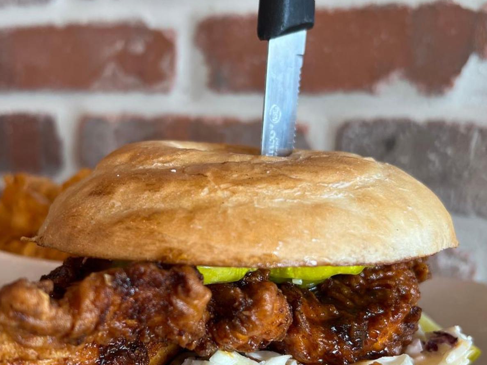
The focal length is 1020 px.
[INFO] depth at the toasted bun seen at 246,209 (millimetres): 281
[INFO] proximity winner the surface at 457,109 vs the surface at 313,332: surface at 313,332
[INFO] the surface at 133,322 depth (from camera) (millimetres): 288
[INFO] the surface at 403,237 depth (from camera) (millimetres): 293
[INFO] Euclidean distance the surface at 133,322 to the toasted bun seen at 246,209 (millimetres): 45
